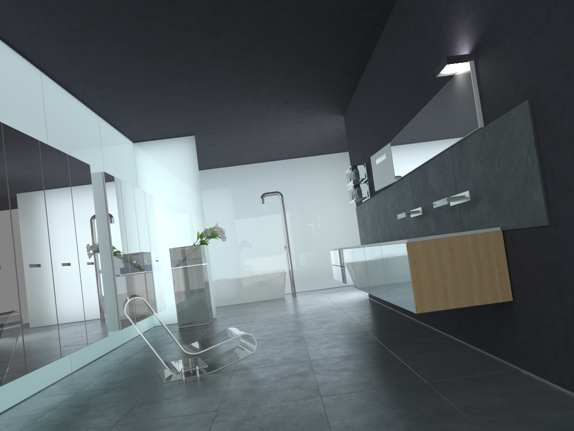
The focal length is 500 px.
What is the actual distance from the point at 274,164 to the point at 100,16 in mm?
9099

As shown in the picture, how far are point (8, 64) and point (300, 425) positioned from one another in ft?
16.2

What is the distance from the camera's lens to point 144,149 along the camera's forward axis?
1023 centimetres

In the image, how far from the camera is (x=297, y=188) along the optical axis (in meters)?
14.1

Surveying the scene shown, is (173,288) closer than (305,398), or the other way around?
(305,398)

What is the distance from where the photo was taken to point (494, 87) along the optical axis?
3599 millimetres

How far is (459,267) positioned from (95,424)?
300 cm

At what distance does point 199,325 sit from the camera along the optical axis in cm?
918

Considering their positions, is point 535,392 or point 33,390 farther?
point 33,390

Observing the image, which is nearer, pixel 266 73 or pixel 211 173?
pixel 266 73

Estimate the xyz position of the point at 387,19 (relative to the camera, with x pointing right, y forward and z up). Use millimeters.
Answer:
(1236, 6105, 2540)

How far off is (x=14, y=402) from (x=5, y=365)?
1.02 metres

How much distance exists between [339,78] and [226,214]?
6.85m

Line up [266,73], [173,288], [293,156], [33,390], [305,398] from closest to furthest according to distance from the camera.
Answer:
[305,398] < [33,390] < [266,73] < [173,288] < [293,156]

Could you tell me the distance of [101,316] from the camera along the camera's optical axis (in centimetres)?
617

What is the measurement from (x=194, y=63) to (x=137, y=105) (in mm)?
1826

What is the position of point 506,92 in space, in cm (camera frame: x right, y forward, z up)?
(152, 343, 92)

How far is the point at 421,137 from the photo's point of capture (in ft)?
17.3

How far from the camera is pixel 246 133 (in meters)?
10.7

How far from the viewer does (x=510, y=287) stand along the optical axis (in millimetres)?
3718

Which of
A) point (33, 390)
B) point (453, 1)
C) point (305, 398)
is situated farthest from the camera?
point (33, 390)

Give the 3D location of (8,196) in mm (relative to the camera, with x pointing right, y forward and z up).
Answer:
(-2440, 4356, 265)

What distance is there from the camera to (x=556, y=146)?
2.93 metres
